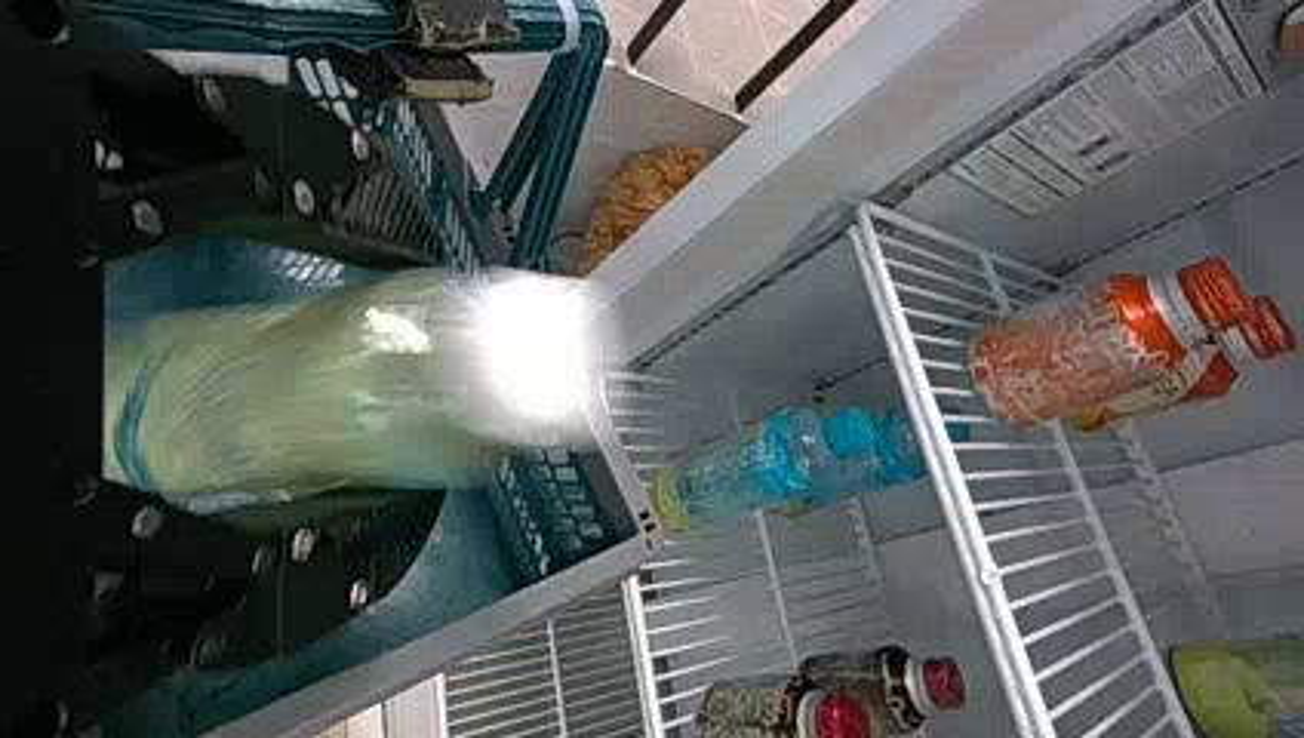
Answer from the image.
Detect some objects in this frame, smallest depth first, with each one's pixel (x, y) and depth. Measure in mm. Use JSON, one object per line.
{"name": "orange bottle", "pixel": [1068, 355], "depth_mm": 363}
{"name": "orange bottle", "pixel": [1213, 370], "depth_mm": 414}
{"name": "blue plastic bottle", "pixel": [782, 459], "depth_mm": 474}
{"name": "dark bottle with red cap", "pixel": [899, 690], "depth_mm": 524}

